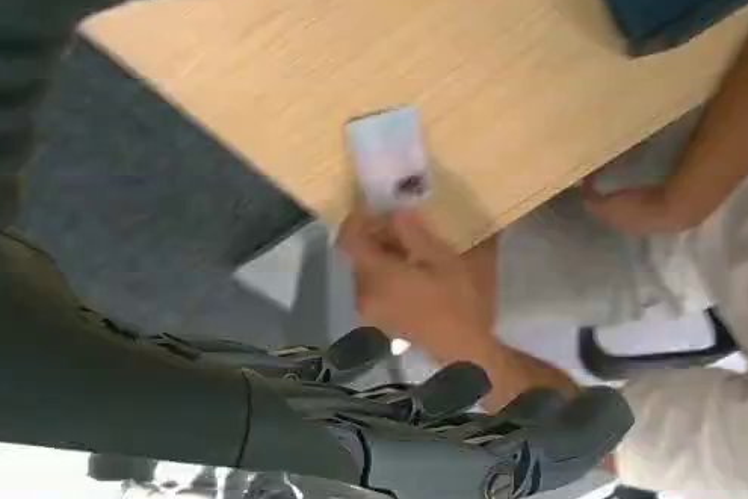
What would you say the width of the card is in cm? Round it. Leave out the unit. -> 6
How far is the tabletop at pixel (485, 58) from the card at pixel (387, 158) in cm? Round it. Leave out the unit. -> 11
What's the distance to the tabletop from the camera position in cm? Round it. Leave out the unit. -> 48
